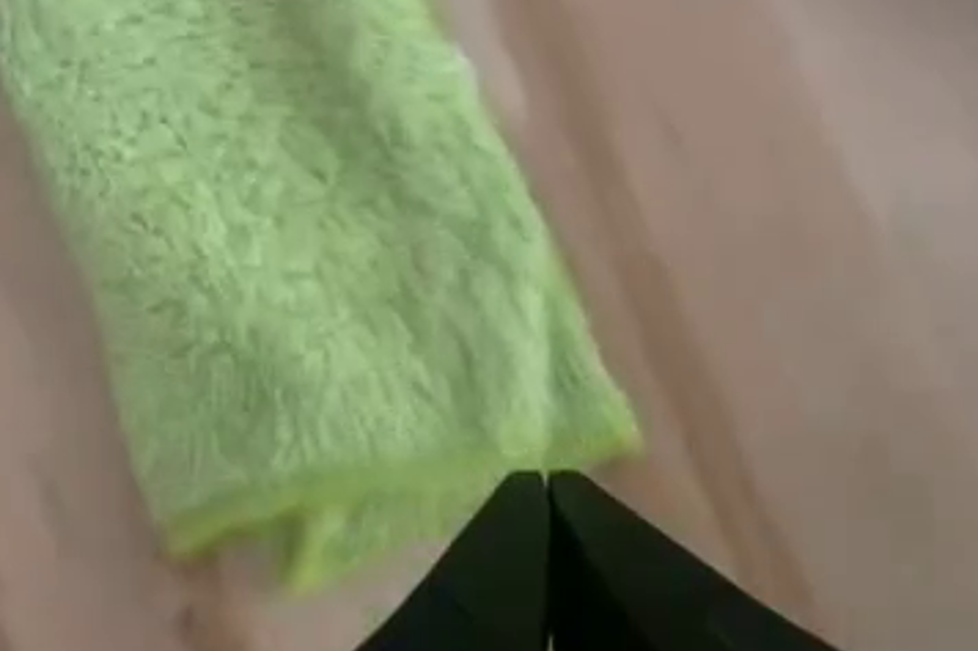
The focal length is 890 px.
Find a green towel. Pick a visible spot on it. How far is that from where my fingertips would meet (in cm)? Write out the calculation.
Where the fingertips would meet: at (553, 508), depth ≈ 10.9 cm
Green towel: at (355, 366), depth ≈ 15.8 cm
Ahead = object depth − fingertip depth = 15.8 − 10.9 = 4.9 cm
Right of the fingertips ≈ -3.0 cm
Down from the fingertips ≈ -1.7 cm
Distance = √(ahead² + right² + down²) = √(4.9² + (-3.0)² + (-1.7)²) = 6.0 cm
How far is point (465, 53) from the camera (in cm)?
16.0
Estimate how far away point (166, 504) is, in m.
0.163
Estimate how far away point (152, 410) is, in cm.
16.4
